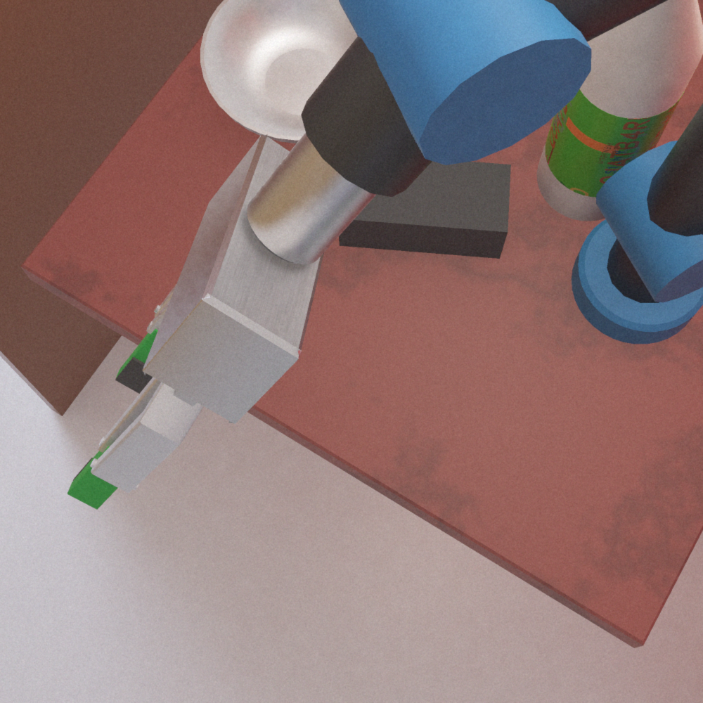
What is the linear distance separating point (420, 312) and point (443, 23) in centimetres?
43.7

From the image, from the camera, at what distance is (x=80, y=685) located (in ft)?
4.803

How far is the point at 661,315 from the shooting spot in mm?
775

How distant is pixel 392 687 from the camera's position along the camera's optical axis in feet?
4.793

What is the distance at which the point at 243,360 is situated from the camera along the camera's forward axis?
46.2cm

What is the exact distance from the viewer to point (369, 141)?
431 mm

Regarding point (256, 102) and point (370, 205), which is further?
point (256, 102)

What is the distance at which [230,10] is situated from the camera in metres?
0.861

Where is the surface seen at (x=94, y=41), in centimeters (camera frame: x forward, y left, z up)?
(113.9, 27.2, 32.9)

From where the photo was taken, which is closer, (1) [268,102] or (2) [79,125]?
(1) [268,102]

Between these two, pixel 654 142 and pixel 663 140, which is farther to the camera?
pixel 663 140

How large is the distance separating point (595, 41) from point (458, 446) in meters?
0.295

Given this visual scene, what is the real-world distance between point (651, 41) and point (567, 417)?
27.6 cm

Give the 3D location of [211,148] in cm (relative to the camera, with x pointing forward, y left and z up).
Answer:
(86.1, 11.2, 16.2)

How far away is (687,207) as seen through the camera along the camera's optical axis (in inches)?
25.65

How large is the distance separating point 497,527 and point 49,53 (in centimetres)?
66.7

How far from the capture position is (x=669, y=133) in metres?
0.864

